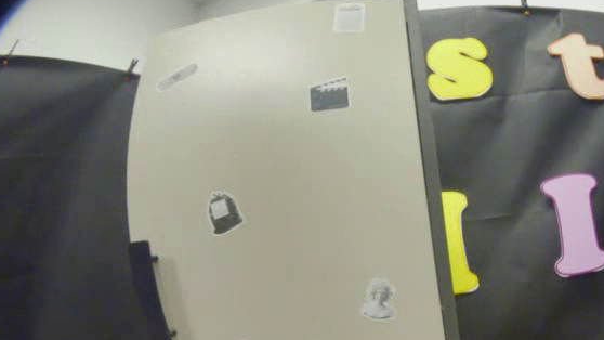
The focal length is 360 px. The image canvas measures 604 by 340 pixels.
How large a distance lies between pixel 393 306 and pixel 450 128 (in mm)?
705

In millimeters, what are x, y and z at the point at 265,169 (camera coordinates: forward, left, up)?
(395, 42, 2)

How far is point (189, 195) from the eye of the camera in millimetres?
415

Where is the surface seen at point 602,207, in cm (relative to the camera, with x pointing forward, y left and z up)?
(61.4, -72.8, -6.9)

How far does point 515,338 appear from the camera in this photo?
0.62 m

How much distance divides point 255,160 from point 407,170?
0.563 ft

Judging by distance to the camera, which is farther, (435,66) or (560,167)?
(435,66)

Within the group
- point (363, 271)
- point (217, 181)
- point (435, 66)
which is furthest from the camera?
point (435, 66)

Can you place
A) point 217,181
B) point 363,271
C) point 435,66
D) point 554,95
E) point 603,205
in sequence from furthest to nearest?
point 435,66, point 554,95, point 603,205, point 217,181, point 363,271

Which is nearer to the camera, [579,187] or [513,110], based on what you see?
[579,187]

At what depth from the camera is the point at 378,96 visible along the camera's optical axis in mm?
379

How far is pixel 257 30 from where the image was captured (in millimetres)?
452

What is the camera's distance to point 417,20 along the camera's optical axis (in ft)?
1.29

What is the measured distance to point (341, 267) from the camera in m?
0.35

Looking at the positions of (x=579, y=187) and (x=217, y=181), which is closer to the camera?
(x=217, y=181)

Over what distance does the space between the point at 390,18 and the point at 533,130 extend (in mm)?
629

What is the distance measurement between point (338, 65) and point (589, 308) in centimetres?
83.9

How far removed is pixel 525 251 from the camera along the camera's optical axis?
2.246ft

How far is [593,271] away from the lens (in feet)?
1.91

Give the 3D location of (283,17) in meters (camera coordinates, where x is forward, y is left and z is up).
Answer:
(0.448, 0.050, 0.243)

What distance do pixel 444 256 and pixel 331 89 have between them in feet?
0.81

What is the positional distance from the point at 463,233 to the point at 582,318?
1.348 ft

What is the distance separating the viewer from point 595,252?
59.1 cm
